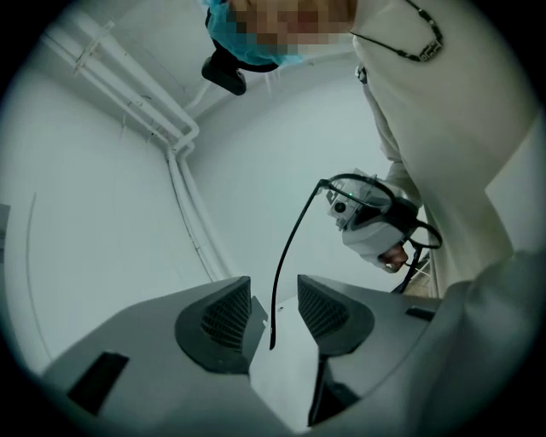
Question: is the spot at (189, 264) closer than 400 millimeters to the camera
Answer: No

Question: is the spot at (357, 118) closer than 830 millimeters to the camera
Answer: No

Question: is the spot at (279, 190) closer than 500 millimeters to the camera
Answer: No

Question: is the spot at (265, 292) closer than 2000 millimeters to the camera
Answer: Yes

Question: is the spot at (322, 238) closer than 2000 millimeters to the camera
Answer: Yes

Question: is the spot at (349, 257) closer than 2000 millimeters to the camera
Answer: Yes

Question: Distance from the spot at (189, 264) to the spot at (265, 292)? Use mm. Reply in plain English.
Answer: The estimated distance from the spot at (189, 264) to the spot at (265, 292) is 701 millimeters.

